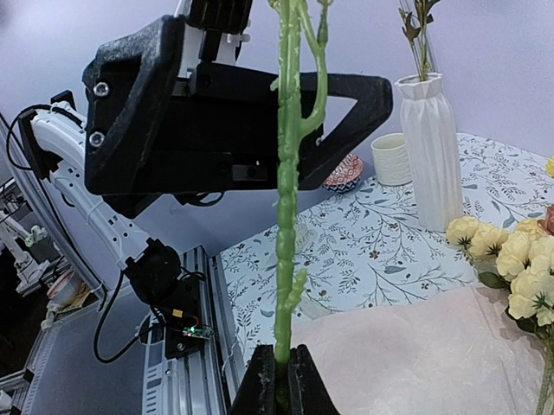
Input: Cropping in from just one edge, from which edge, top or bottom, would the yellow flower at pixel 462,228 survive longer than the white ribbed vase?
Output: top
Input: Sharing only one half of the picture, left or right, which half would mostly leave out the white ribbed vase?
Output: left
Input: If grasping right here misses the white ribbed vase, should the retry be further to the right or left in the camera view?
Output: right
